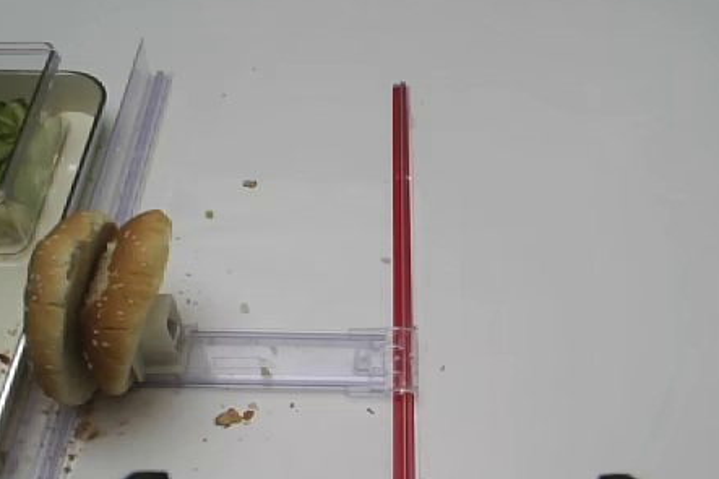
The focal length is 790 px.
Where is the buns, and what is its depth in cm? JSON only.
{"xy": [98, 306], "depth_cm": 33.6}
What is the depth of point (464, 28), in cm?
59.3
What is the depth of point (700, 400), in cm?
40.3
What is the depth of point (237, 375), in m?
0.402
